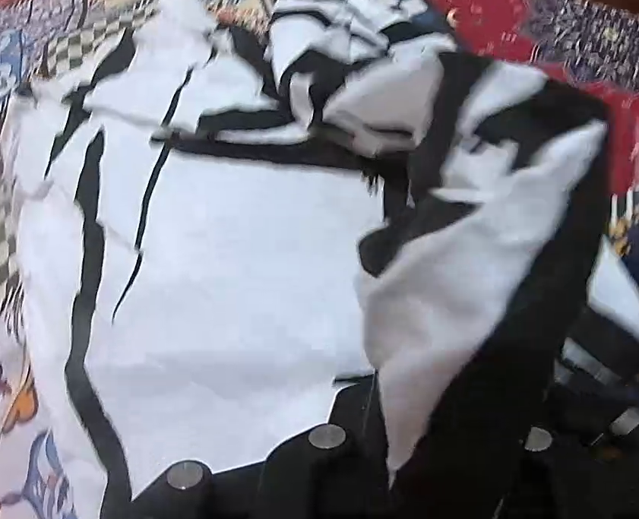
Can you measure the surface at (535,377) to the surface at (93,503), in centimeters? Approx. 16.2 centimeters.
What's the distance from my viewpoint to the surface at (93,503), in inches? Approx. 5.6 inches.
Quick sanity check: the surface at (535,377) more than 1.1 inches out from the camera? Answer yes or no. Yes.
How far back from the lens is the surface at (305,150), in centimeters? Approx. 17.6 centimeters.
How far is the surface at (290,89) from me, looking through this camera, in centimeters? Approx. 17.5 centimeters.
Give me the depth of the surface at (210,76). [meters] Approx. 0.187 meters.
